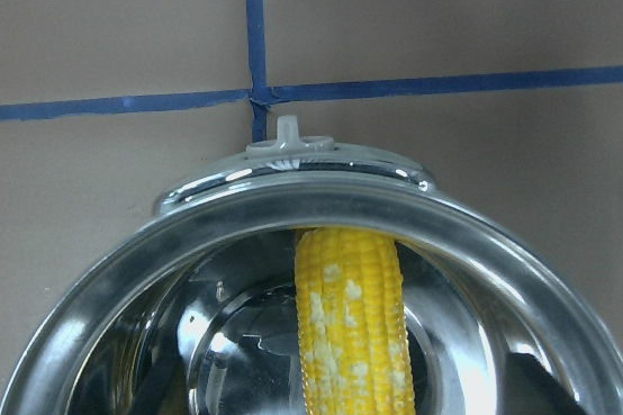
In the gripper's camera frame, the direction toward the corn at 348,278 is up.
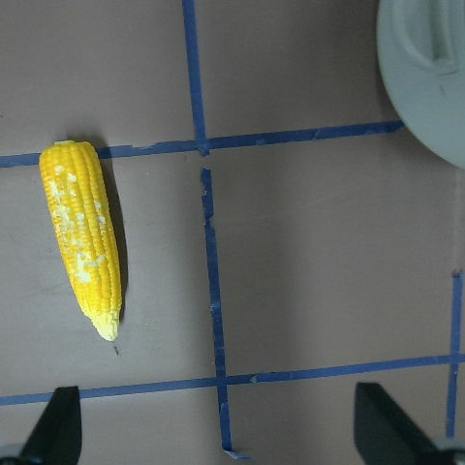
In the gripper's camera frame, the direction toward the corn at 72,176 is up.
